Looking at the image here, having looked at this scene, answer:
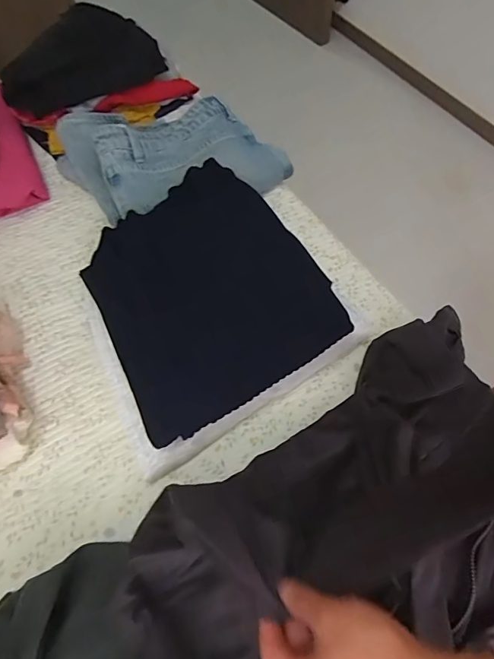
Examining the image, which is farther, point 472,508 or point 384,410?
point 384,410

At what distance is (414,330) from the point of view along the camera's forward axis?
548mm

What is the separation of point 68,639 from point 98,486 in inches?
6.17

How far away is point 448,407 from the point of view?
1.619ft

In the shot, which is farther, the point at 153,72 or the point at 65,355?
the point at 153,72

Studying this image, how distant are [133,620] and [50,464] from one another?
0.225 m

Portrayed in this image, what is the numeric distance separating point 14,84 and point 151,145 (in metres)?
0.231

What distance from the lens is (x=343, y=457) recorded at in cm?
46.9

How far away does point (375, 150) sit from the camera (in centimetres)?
162.7

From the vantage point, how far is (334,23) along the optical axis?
5.737 feet

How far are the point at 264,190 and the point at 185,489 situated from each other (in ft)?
1.570

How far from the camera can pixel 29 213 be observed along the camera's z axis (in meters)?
0.692

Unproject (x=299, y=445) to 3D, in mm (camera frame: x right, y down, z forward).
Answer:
(62, 130, 481)

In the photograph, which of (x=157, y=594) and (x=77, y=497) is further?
(x=77, y=497)

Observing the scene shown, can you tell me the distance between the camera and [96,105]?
2.340 ft

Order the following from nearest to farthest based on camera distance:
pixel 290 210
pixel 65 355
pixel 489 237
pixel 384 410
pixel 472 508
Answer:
pixel 472 508 → pixel 384 410 → pixel 65 355 → pixel 290 210 → pixel 489 237

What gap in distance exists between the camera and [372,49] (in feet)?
5.700

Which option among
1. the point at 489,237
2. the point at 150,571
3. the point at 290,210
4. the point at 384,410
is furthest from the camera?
the point at 489,237

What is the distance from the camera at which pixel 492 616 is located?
1.295ft

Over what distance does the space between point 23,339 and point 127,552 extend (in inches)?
12.67

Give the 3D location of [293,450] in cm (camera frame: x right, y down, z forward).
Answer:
(5.6, 13.4, 47.7)

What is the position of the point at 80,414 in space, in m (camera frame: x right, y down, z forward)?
(-0.197, 0.102, 0.543)

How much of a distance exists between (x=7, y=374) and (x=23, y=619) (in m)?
0.258
